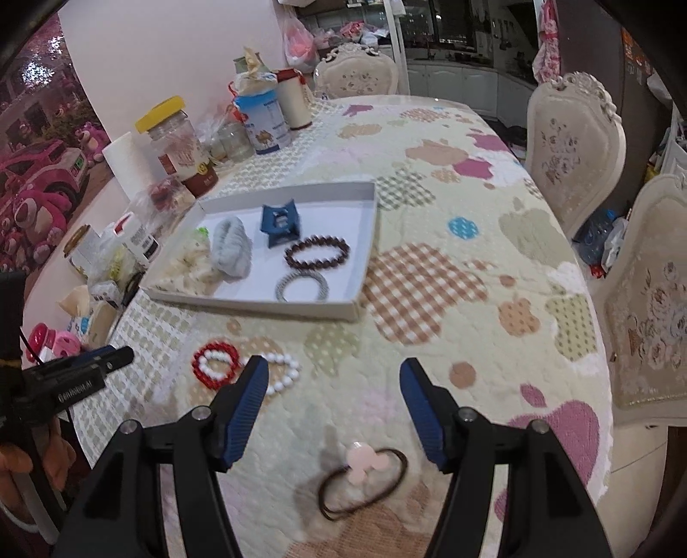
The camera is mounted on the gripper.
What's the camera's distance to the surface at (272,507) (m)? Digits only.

0.167

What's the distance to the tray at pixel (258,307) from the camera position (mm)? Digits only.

274

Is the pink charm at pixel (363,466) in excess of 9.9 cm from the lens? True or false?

true

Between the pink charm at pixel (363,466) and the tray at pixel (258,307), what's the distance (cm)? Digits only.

18.8

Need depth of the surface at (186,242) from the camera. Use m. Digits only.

0.342

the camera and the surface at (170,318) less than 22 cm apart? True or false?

false

